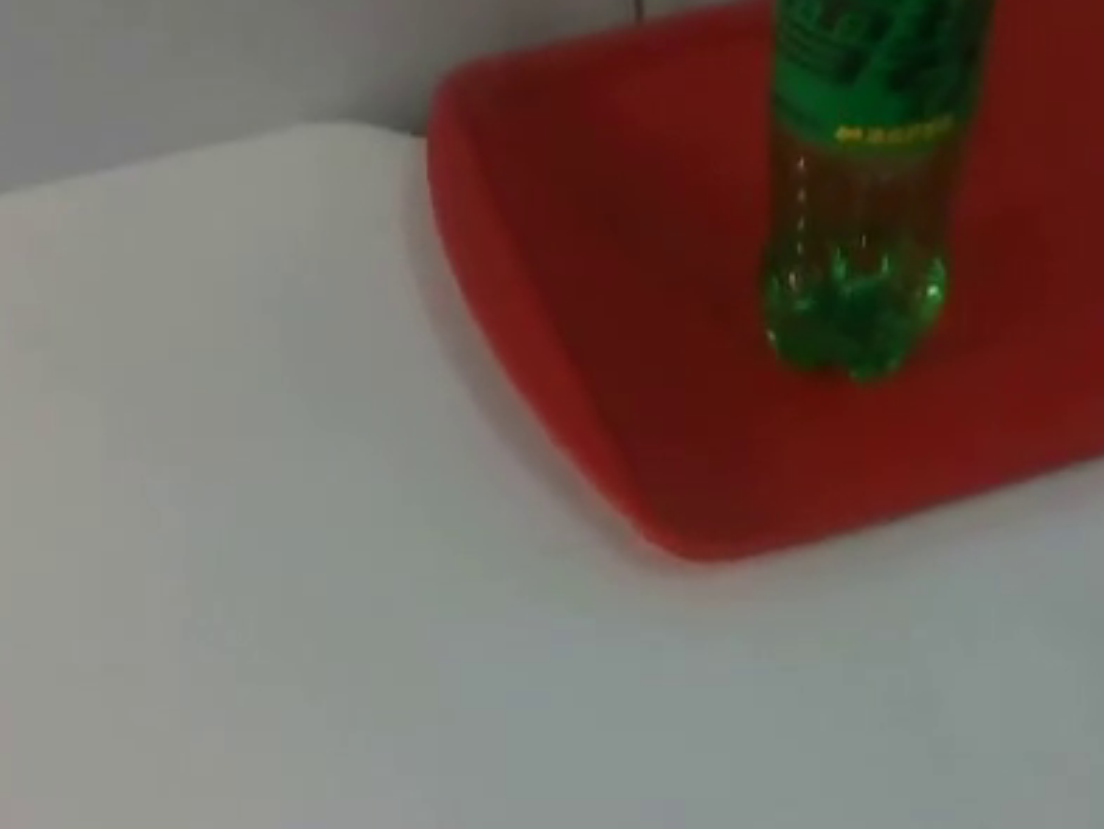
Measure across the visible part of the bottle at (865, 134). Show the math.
True span ≈ 5.7 cm
Endpoints: (775, 130), (966, 140)
Apparent span = √((966 − 775)² + (140 − 130)²) = 191 px
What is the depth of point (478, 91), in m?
0.636
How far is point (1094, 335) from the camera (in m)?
0.596
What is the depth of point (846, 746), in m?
0.498
